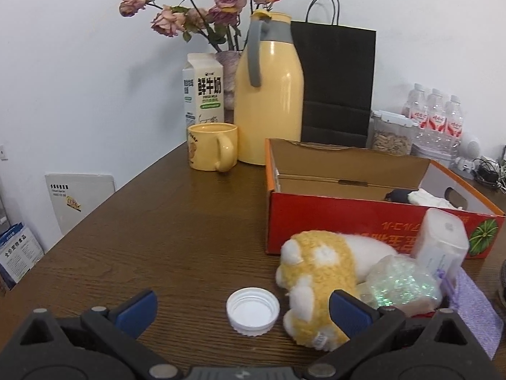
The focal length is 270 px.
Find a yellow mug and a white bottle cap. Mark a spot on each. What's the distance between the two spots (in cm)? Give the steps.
Yellow mug: at (212, 143), depth ≈ 46.0 cm
White bottle cap: at (252, 309), depth ≈ 20.0 cm
Offset in the image plane ≈ 21.8 cm
Depth offset = 46.0 - 20.0 = 26.0 cm
Distance = √(offset in the image plane² + depth offset²) = √(21.8² + 26.0²) = 33.9 cm
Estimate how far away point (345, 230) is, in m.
0.256
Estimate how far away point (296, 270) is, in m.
0.198
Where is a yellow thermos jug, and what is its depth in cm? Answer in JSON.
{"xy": [268, 74], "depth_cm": 42.9}
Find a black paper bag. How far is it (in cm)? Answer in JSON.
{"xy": [337, 56], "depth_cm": 50.1}
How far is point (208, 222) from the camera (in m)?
0.342
